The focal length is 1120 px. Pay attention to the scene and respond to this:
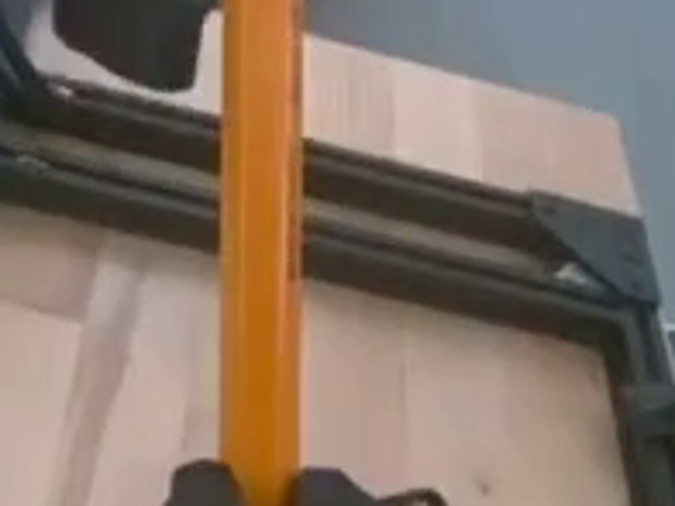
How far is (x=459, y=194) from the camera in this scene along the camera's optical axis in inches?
22.20

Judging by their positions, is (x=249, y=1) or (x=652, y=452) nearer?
(x=249, y=1)

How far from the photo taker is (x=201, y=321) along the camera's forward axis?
18.76 inches

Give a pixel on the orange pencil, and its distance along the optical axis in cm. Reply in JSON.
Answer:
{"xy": [260, 129], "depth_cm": 10.6}

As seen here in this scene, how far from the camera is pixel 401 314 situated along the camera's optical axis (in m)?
0.521

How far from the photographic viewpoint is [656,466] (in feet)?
1.598

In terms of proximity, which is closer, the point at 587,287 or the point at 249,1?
the point at 249,1

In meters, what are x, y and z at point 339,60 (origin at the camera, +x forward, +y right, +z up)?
(0.642, -0.002, 0.105)

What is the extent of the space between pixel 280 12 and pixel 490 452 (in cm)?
39.3

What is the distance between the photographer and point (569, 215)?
0.576m

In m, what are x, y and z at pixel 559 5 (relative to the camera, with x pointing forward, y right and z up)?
(2.704, 0.481, 0.549)

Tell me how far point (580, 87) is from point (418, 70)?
188.2 centimetres

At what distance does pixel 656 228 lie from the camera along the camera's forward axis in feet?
7.217

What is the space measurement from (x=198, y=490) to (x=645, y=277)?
48.5 centimetres

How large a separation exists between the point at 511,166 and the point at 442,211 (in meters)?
0.083

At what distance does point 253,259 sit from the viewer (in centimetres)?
10.6

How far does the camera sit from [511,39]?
2.530 meters

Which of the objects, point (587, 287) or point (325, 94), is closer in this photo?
point (587, 287)
